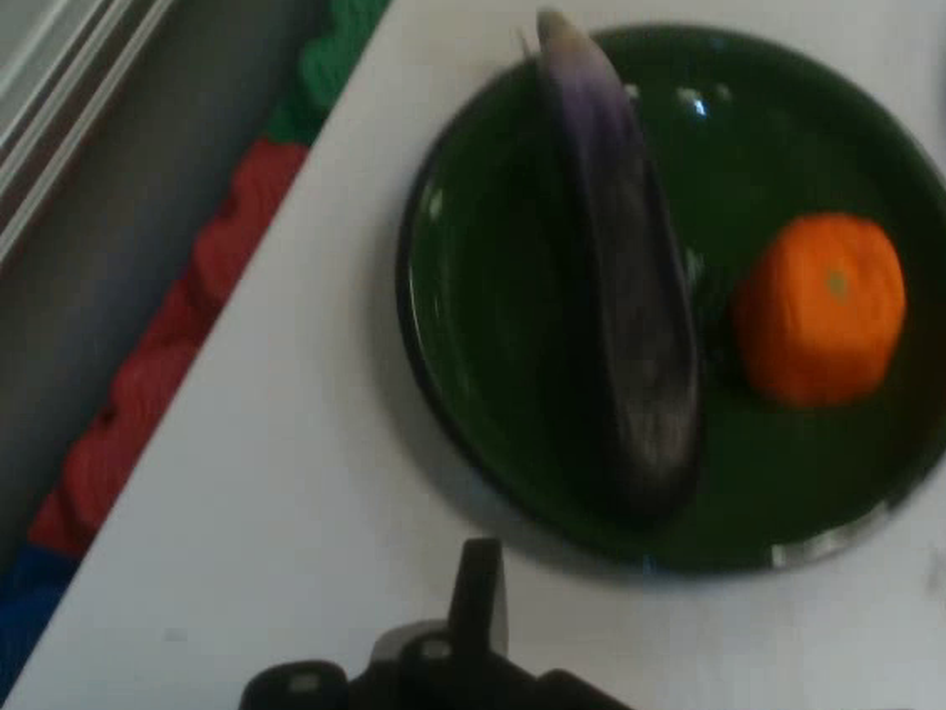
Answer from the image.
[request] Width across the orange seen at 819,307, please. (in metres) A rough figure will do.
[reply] My estimate is 0.06 metres.
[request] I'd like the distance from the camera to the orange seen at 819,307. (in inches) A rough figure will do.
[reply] Depth: 15 inches.
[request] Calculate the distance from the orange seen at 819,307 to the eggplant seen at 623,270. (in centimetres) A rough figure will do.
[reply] roughly 7 centimetres
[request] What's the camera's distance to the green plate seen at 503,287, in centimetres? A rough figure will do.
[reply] I'd estimate 40 centimetres.
